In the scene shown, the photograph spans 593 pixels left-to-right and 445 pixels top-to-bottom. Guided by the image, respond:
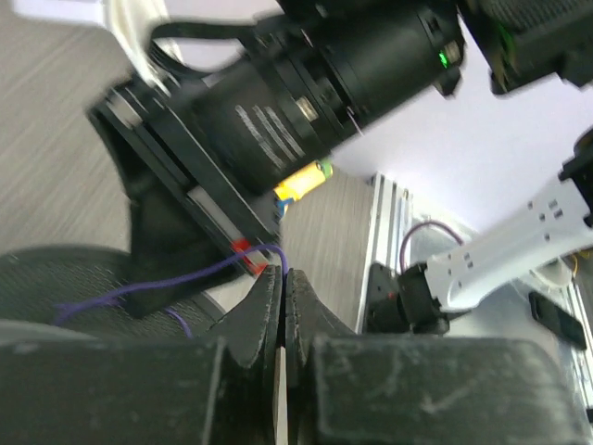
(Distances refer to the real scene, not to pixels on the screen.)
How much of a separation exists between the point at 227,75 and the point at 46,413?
0.508 ft

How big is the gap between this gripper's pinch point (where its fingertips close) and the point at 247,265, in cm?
3.4

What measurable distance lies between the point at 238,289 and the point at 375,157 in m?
0.40

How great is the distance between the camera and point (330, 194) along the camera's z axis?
27.63 inches

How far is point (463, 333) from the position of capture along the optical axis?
0.69 metres

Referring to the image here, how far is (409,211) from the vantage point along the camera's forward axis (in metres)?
0.79

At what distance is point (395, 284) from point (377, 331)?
107 millimetres

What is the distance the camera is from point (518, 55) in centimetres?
13.9

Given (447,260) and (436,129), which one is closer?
(447,260)

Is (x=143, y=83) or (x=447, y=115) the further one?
(x=447, y=115)

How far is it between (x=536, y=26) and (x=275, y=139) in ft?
0.32

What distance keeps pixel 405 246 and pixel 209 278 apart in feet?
1.88

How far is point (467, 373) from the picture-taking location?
33mm

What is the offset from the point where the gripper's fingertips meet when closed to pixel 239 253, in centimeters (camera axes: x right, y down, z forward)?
(-1.9, -0.5, 2.7)

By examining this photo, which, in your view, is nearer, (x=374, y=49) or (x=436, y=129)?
(x=374, y=49)

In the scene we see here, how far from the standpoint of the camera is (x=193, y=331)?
0.750 ft

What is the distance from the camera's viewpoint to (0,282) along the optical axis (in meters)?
0.20

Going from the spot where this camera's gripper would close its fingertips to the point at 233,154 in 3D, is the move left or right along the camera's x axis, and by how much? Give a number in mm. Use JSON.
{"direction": "left", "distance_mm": 20}

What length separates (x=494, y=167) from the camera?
737mm

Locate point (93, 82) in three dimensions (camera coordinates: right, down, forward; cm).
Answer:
(-29.6, -20.4, 57.4)

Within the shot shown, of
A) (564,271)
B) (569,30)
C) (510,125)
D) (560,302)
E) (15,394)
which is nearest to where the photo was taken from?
(15,394)

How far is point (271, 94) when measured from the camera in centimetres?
15.8

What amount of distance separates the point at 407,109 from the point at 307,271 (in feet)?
1.07

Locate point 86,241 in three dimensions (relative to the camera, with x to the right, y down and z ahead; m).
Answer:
(-0.243, 0.022, 0.455)

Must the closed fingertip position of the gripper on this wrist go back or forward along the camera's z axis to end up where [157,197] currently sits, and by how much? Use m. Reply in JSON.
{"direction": "forward", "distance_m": 0.030}

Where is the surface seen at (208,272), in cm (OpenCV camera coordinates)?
(-4.5, 2.5, 20.1)

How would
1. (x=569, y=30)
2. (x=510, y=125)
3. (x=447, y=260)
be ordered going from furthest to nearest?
(x=510, y=125) → (x=447, y=260) → (x=569, y=30)
